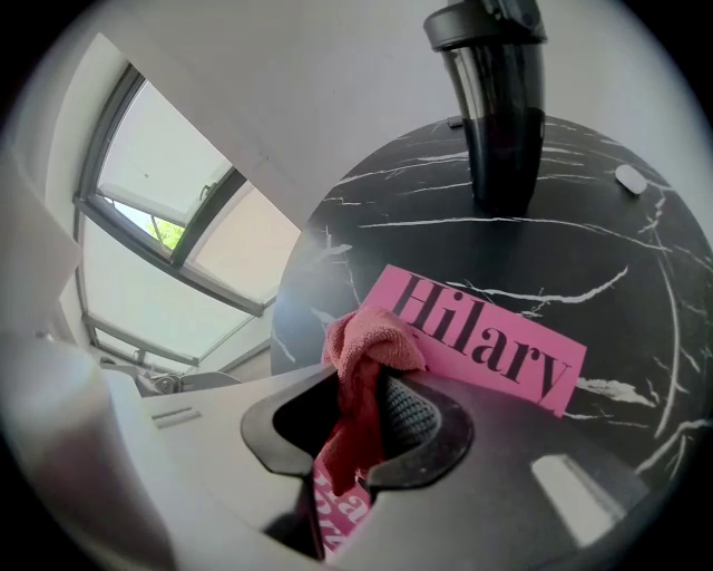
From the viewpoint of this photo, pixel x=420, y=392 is 64 millimetres away.
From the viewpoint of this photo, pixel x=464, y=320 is 100 millimetres away.
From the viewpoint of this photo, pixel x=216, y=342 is 1546 millimetres away.
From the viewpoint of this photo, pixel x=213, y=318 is 1309 millimetres away.
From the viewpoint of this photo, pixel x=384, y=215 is 234 millimetres away.
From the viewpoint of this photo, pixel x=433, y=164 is 240 millimetres away.
